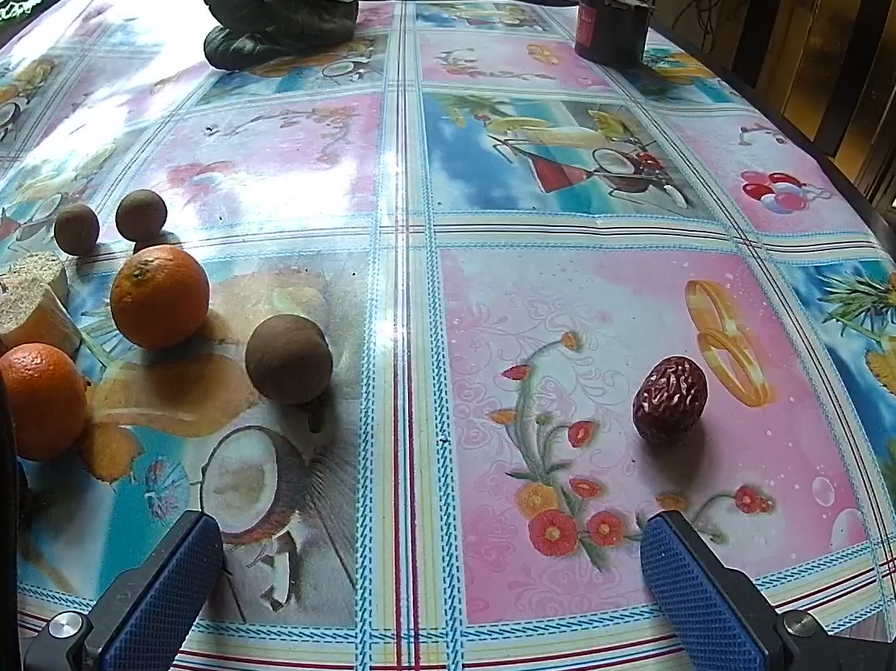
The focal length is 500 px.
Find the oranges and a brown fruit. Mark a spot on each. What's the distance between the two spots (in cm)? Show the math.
Oranges: at (159, 298), depth ≈ 13.1 cm
Brown fruit: at (288, 359), depth ≈ 12.2 cm
Offset in the image plane ≈ 4.8 cm
Depth offset = 13.1 - 12.2 = 0.9 cm
Total distance = √(offset in the image plane² + depth offset²) = √(4.8² + 0.9²) = 4.9 cm
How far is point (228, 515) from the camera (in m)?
0.12
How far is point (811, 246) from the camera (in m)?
0.18
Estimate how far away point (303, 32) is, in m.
0.30
